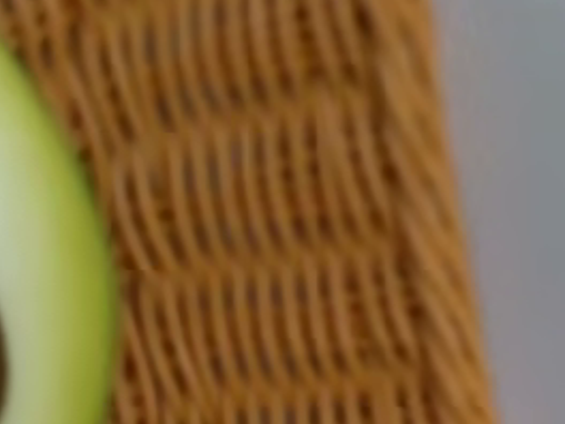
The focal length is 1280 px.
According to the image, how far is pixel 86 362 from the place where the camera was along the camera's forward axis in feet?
0.612

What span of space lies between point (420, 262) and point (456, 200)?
0.013 metres

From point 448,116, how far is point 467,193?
0.047 ft

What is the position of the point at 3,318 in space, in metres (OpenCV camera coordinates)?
(-0.036, 0.013, 0.173)

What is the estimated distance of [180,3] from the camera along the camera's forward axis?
0.211 m

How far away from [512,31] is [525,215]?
3.2cm

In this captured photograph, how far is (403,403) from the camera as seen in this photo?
0.733 feet

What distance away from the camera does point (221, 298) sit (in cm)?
22.7

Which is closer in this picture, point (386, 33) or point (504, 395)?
point (386, 33)

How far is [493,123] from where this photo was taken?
21.1cm

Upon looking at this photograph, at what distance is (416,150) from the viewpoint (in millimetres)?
204

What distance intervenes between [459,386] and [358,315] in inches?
0.80

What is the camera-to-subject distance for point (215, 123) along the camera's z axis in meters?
0.217

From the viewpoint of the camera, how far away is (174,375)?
0.778 feet

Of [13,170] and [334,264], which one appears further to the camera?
[334,264]

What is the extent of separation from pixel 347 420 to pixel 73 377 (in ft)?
0.203

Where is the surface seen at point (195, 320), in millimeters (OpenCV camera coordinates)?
(-15, 19, 230)

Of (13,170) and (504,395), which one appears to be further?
(504,395)

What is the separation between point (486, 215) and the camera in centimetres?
21.9

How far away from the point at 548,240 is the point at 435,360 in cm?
2.7

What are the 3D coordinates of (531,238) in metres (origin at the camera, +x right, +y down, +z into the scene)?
(0.041, 0.005, 0.214)
